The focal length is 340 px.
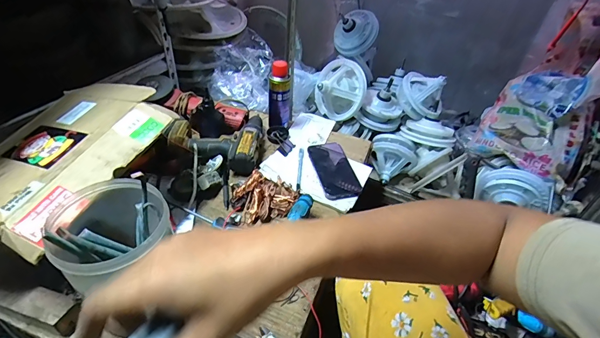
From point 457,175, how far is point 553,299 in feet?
2.18

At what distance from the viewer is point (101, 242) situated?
439mm

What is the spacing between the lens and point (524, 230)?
30.0 centimetres

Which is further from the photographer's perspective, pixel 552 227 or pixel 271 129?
pixel 271 129

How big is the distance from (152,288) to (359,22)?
101.0 cm

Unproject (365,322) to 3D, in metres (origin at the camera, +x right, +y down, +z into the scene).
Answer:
(0.091, 0.213, 0.478)

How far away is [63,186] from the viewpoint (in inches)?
18.64

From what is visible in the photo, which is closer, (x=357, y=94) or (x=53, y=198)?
(x=53, y=198)

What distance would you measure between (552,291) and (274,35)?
1516mm

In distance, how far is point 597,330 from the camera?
9.07 inches

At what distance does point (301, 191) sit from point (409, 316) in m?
0.32

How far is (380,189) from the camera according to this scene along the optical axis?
36.97 inches

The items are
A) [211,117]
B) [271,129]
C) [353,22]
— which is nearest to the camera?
[211,117]

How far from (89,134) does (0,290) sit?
0.25 meters

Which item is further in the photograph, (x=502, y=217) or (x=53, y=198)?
(x=53, y=198)

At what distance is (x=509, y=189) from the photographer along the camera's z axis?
77.1 centimetres

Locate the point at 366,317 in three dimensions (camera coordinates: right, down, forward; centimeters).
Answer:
(9.2, 20.5, 47.6)

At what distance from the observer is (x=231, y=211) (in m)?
0.67

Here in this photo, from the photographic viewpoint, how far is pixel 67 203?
43.3 centimetres

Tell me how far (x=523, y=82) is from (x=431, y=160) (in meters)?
0.30

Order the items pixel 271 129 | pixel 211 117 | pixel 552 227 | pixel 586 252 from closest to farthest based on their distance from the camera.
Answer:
1. pixel 586 252
2. pixel 552 227
3. pixel 211 117
4. pixel 271 129

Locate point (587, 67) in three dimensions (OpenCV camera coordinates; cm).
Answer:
(72.4, -25.6, 86.7)

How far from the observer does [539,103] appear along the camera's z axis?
2.541 feet
